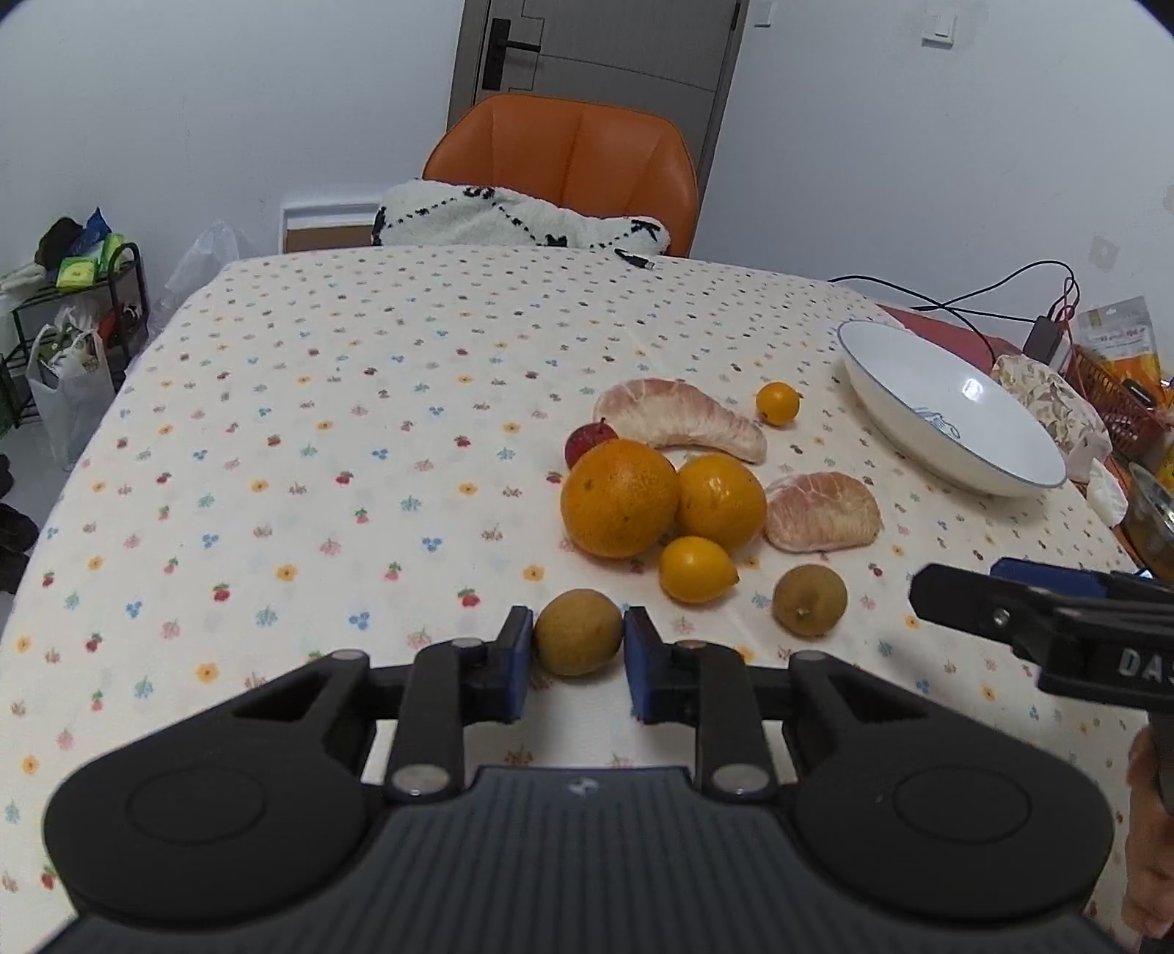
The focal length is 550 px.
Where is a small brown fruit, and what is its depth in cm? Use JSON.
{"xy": [577, 632], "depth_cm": 14.7}
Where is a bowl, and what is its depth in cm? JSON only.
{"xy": [946, 411], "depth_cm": 37.3}
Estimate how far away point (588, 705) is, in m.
0.16
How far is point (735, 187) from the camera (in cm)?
153.3
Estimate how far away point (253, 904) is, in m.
0.03
